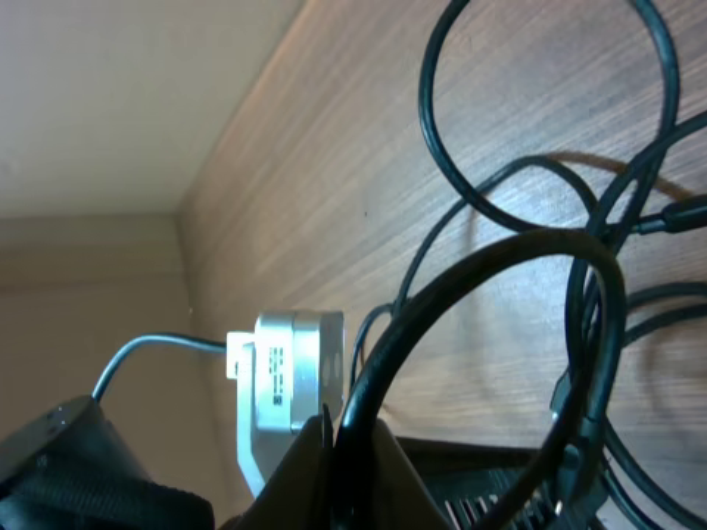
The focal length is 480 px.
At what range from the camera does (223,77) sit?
520 mm

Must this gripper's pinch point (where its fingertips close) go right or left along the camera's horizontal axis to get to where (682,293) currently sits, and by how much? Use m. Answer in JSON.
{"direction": "right", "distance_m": 0.145}

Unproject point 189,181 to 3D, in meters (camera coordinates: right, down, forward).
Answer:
(-0.257, -0.130, 0.743)

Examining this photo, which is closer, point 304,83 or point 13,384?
point 304,83

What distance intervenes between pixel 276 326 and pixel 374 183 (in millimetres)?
234

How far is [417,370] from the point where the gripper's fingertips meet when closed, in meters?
0.28

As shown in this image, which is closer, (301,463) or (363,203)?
(301,463)

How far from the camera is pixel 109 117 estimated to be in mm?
540

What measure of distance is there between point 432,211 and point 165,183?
1.767ft

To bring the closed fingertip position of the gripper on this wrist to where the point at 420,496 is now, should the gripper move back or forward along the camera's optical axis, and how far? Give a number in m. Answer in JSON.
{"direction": "back", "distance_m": 0.033}

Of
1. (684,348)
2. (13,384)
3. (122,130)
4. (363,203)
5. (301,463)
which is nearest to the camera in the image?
(301,463)

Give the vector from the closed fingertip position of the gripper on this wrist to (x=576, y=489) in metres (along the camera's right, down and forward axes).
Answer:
(0.076, 0.040, 0.064)

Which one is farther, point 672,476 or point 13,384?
point 13,384

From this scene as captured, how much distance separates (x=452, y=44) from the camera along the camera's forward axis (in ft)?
0.98

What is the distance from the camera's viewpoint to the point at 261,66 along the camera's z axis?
1.689 ft

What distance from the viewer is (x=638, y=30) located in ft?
0.70

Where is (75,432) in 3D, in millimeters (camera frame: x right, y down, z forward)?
(-99, 59, 167)

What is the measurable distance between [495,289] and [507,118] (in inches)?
3.98

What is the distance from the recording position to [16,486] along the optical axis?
0.15 metres

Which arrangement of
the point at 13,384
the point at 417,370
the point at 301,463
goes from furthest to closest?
the point at 13,384
the point at 417,370
the point at 301,463

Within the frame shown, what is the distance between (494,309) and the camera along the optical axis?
0.30 m

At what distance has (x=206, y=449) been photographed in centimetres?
79.3

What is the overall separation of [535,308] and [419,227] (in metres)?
0.10

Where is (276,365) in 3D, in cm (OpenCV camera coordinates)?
(-2.6, 3.5, 16.4)

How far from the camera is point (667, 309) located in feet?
0.71

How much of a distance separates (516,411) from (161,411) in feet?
2.13

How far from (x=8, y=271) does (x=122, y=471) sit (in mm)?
700
